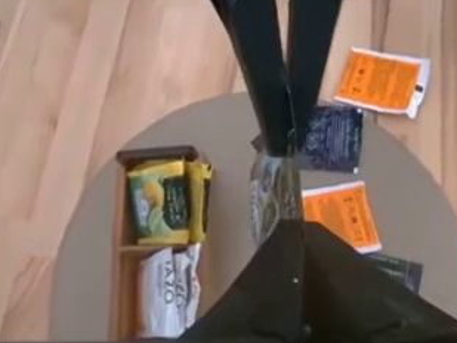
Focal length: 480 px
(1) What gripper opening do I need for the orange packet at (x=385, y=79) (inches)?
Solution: 3.2 in
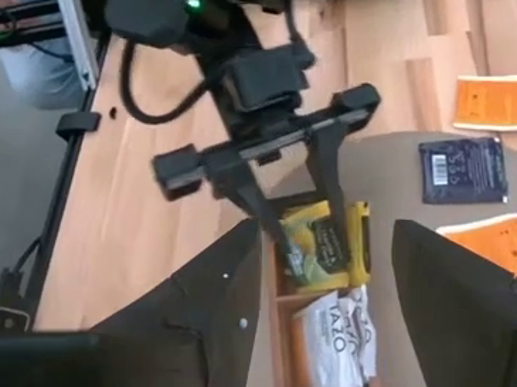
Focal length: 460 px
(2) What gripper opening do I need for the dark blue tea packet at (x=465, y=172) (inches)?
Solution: 2.9 in
